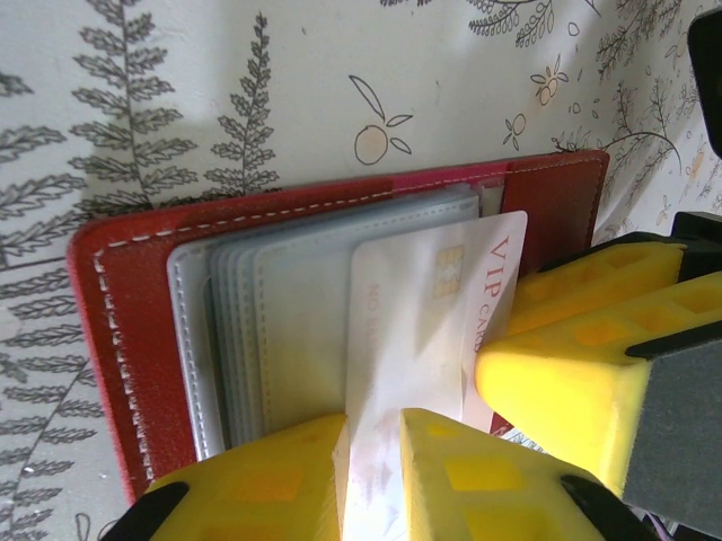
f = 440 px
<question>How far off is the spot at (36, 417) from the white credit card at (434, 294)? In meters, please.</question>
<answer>Around 0.07 m.</answer>
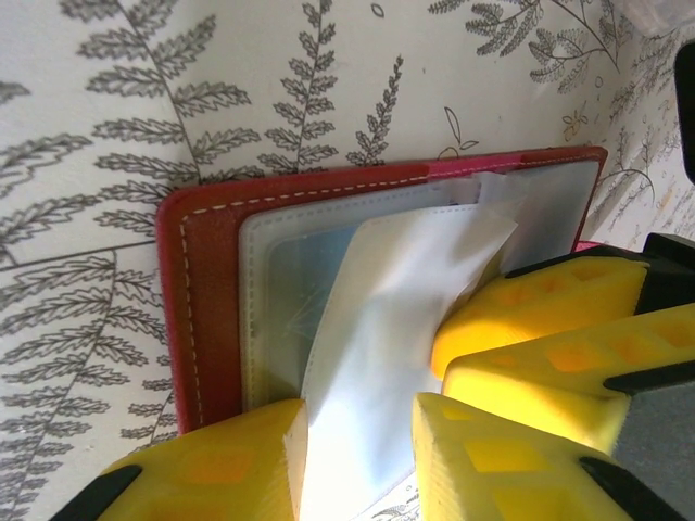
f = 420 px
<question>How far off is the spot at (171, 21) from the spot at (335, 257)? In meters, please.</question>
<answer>Around 0.05 m.</answer>
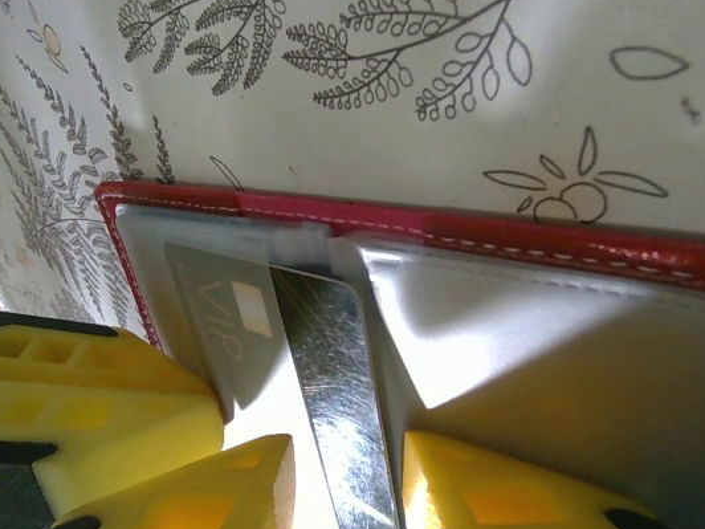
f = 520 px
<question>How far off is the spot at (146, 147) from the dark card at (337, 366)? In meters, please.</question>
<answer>Around 0.07 m.</answer>
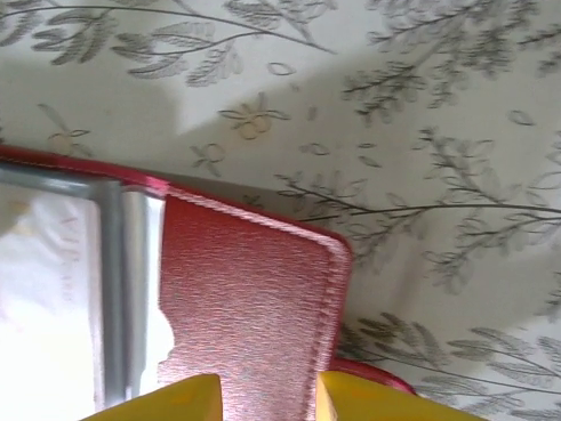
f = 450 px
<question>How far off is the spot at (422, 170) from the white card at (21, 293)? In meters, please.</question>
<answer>Around 0.14 m.</answer>
